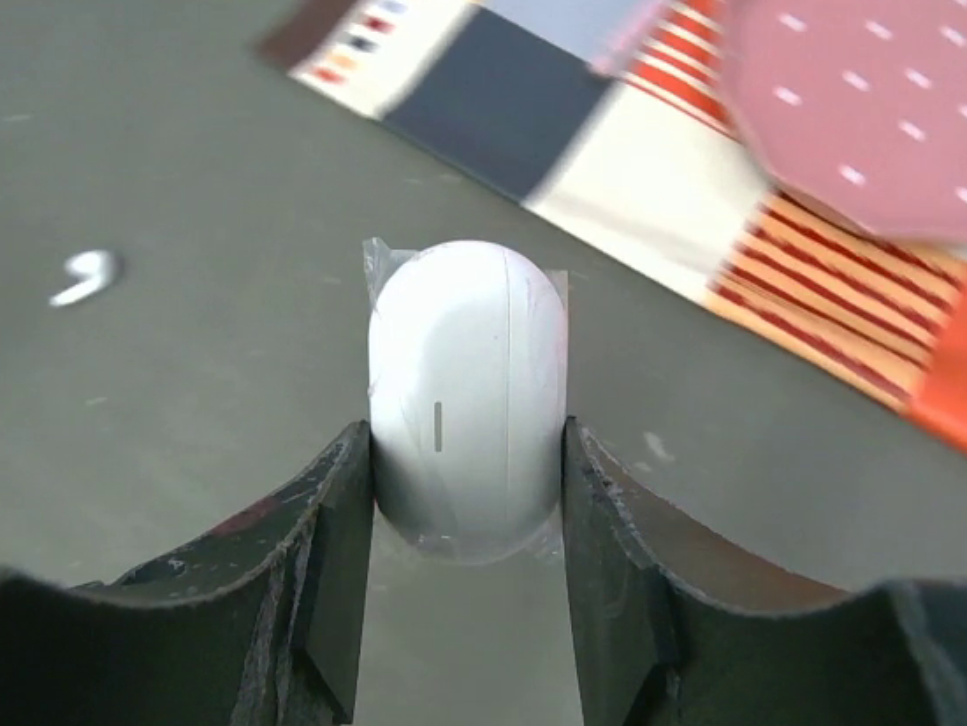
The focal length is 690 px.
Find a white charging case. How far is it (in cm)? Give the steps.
Pixel: (465, 368)
Edge pixels: (465, 241), (465, 563)
Apparent size = 563 − 241 = 322 px
True size ≈ 6.3 cm
Distance from the camera = focal length × true size / apparent size = 690 × 6.3 / 322 = 13.5 cm
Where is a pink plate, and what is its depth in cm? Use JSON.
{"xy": [895, 78], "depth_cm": 33.0}
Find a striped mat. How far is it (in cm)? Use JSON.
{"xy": [544, 113], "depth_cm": 34.6}
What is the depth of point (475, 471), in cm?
13.1
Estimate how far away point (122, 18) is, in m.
0.379
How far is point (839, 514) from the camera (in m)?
0.287
